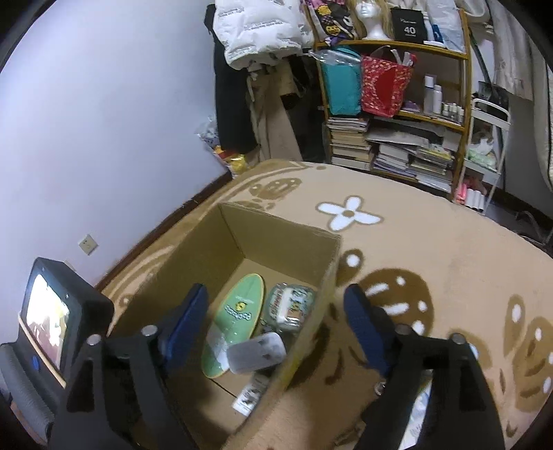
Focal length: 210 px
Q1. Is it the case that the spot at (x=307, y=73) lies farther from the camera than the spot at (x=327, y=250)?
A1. yes

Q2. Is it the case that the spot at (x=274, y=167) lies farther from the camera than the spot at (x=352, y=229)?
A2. yes

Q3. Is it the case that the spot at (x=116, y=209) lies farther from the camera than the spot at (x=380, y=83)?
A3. yes

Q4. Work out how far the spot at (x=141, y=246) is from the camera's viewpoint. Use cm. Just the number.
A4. 104.7

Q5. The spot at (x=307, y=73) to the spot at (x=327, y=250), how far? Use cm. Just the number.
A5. 115.3

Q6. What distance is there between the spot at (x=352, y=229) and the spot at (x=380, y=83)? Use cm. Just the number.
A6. 71.3

